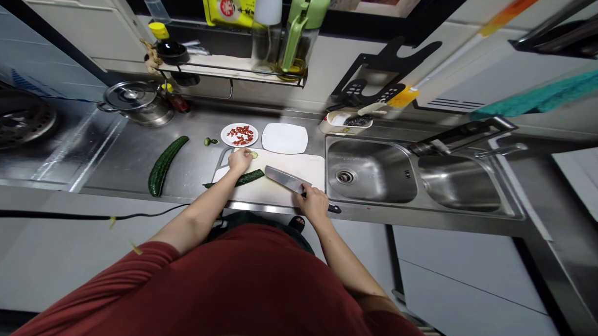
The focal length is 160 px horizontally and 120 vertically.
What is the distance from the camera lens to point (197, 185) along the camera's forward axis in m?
0.48

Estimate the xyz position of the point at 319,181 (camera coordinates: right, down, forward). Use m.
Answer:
(0.066, 0.065, 0.589)

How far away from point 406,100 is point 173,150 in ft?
2.67

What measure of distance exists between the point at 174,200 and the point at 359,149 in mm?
887

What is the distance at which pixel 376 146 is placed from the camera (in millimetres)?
835

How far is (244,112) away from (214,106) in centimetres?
14.1

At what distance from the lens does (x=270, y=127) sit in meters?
0.60

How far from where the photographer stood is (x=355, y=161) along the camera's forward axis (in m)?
0.91

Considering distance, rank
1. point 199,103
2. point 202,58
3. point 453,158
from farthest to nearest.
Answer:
1. point 453,158
2. point 199,103
3. point 202,58

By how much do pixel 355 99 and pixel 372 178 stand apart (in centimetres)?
53.9

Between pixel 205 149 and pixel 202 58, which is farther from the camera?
pixel 205 149

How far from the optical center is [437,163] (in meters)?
0.96

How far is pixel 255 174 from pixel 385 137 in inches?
24.91

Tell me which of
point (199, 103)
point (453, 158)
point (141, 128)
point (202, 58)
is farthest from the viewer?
point (453, 158)

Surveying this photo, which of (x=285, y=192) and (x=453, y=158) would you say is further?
(x=453, y=158)

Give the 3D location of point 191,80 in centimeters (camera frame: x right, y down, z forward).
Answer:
(-30.5, -33.5, 37.5)

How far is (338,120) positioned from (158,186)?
2.387 feet

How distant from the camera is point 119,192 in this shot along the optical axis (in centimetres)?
39.8

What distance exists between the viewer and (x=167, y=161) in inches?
17.92

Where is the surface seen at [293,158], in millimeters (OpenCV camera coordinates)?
(-24, -49, 597)

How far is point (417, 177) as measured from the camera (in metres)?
0.76

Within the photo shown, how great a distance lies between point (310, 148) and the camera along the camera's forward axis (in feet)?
2.13
